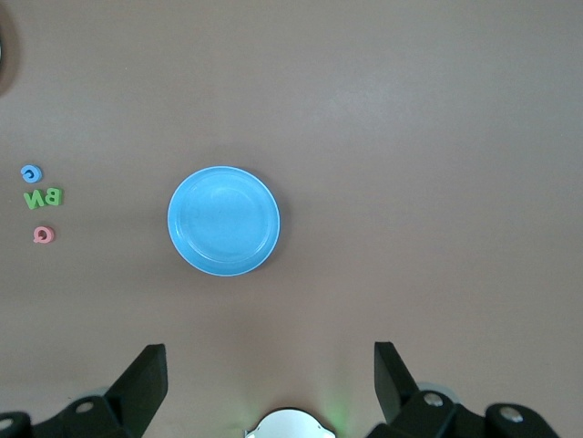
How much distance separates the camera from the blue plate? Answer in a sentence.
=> Judging by eye, the blue plate is 63.7 centimetres from the camera.
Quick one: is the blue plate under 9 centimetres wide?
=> no
